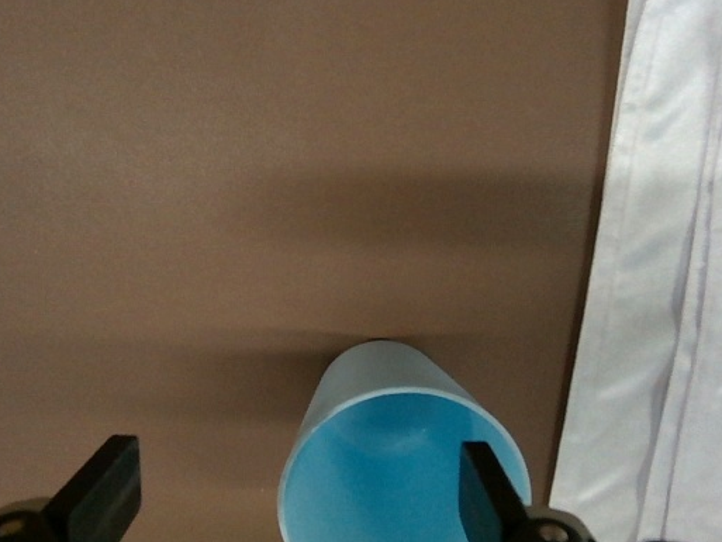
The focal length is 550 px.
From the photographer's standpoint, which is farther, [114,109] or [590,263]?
[590,263]

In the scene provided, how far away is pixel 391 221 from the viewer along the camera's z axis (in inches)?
9.31

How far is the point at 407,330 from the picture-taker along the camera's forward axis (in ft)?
0.802

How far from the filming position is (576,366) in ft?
0.816

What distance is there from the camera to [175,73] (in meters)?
0.222

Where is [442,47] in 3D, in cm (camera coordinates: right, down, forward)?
(3.4, -9.3, 22.6)

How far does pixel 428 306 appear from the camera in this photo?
24.3 centimetres

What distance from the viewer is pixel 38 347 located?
0.236m

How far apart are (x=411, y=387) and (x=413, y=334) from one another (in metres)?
0.082

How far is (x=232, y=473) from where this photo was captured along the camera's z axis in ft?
0.821

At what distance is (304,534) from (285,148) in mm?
148

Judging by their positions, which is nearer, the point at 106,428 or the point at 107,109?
the point at 107,109

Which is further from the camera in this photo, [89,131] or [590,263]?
[590,263]

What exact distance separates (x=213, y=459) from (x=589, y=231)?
0.646 feet

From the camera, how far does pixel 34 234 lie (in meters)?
0.228

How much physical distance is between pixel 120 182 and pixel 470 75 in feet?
0.509

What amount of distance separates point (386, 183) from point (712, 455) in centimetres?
19.5

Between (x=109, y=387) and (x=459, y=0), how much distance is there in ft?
0.741

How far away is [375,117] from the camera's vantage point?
0.229 m

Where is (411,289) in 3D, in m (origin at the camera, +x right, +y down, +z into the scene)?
(0.022, 0.008, 0.242)

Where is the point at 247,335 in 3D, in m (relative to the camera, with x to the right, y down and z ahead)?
(-0.051, 0.029, 0.241)
